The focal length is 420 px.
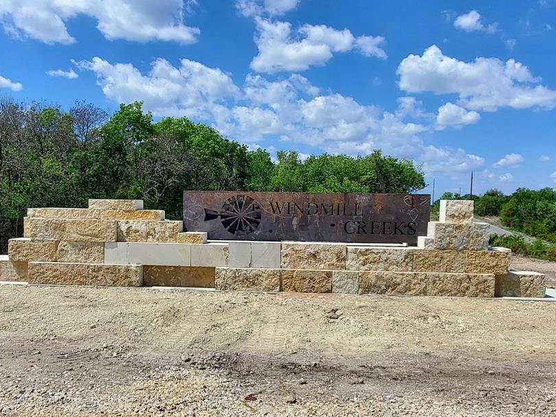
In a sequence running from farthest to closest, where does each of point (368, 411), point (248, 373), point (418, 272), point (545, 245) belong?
point (545, 245)
point (418, 272)
point (248, 373)
point (368, 411)

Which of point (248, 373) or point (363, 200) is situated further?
point (363, 200)

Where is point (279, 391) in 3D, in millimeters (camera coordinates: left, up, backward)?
(-8, -1677, -3721)

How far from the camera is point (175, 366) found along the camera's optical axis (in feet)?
14.0

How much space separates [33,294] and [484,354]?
285 inches

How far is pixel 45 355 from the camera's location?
14.7 feet

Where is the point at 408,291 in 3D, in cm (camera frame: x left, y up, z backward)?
(-243, -156, -776)

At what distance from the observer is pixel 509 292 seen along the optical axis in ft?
26.1

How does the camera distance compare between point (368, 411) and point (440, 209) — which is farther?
point (440, 209)

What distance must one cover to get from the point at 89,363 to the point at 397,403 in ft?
10.3

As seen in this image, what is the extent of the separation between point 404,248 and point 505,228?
35929 millimetres

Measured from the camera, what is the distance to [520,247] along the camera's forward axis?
56.6 feet

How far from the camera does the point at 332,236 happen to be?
28.1 feet

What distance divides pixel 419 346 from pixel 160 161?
41.9 ft

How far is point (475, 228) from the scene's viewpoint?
7.91m

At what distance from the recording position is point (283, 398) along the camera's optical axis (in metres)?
3.58

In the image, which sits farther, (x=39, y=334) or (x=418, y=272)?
(x=418, y=272)

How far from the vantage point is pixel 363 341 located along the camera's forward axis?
17.0 feet

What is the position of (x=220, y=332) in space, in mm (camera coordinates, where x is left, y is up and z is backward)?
(775, -1658, -5457)

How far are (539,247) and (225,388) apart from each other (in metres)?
16.9

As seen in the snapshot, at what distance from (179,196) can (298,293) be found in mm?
9512

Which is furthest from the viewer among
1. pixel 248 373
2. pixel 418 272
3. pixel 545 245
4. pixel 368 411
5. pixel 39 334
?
pixel 545 245

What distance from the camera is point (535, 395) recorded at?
149 inches
